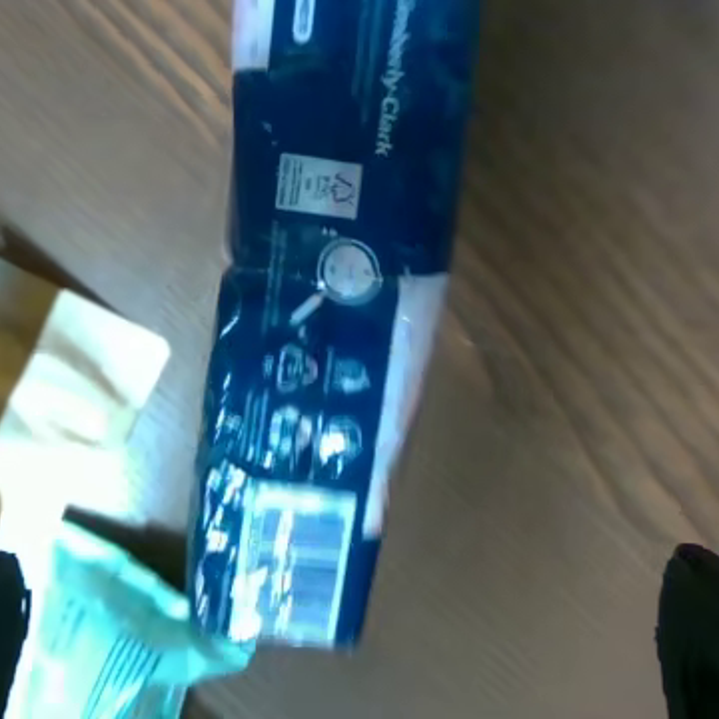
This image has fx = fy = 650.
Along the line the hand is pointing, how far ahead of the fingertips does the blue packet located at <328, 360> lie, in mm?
86 mm
